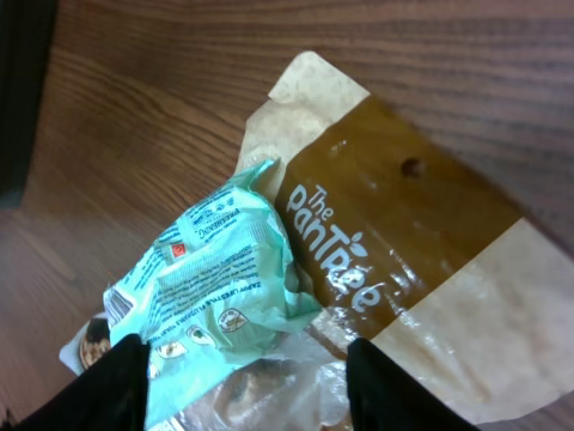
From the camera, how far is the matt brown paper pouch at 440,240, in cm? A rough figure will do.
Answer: Maybe 13 cm.
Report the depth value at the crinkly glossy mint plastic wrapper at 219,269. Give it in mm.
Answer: The crinkly glossy mint plastic wrapper at 219,269 sits about 136 mm away.
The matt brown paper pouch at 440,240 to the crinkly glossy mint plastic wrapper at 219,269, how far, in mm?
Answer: 75 mm or so.
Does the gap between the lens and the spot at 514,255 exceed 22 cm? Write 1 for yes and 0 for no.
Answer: 0
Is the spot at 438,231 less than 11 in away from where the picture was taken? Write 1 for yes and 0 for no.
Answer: 1
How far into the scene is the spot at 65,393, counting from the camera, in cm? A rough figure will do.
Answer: The depth is 6 cm.
